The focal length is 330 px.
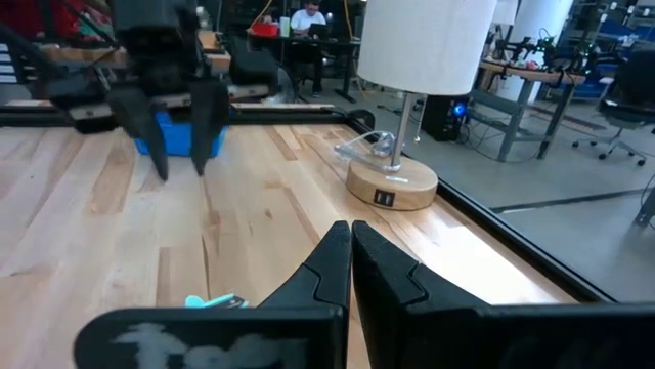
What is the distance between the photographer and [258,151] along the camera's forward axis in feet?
1.993

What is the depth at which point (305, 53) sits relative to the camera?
373.0 cm

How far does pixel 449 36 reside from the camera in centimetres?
36.4

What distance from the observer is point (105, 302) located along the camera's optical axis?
278 mm

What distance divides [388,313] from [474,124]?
4528mm

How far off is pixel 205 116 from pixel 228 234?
15.4cm

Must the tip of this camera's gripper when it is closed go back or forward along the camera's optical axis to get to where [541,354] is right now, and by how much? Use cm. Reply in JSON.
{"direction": "back", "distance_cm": 7.4}

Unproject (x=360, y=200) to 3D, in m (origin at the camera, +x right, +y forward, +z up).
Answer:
(0.051, 0.485, -0.025)

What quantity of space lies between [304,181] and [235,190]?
10.5cm

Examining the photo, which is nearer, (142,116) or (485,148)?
(142,116)

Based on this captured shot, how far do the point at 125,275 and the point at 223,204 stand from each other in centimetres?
15.0

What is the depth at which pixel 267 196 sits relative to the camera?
18.36 inches

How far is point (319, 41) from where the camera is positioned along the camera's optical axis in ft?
11.815

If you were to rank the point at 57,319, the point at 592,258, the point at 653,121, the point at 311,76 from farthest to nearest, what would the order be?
1. the point at 311,76
2. the point at 653,121
3. the point at 592,258
4. the point at 57,319

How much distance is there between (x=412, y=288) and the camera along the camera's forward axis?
0.064 meters

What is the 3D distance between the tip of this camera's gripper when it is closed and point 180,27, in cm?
24.0

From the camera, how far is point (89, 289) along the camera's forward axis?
0.949 feet

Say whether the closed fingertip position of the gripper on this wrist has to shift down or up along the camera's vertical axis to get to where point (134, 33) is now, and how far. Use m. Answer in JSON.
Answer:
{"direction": "up", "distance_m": 0.129}

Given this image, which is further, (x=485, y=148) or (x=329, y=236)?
(x=485, y=148)

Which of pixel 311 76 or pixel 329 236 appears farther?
pixel 311 76

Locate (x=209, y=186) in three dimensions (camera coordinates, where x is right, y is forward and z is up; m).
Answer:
(-0.166, 0.475, -0.004)

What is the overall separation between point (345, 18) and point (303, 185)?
3.838m

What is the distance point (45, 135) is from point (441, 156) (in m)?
2.981

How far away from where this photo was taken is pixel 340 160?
61.3 cm

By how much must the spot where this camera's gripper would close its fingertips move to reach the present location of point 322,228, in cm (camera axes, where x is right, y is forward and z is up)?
(-1.4, 30.3, -3.7)

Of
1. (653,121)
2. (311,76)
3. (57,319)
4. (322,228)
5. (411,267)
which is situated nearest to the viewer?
(411,267)

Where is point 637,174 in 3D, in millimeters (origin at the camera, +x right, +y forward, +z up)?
(3012, 3180, 79)
